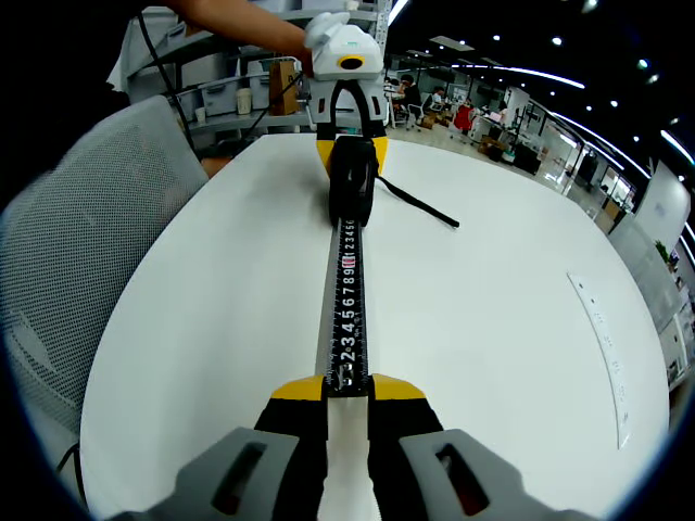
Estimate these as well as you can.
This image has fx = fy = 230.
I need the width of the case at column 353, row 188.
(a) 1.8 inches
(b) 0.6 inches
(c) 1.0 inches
a
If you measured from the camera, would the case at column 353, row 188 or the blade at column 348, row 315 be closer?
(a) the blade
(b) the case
a
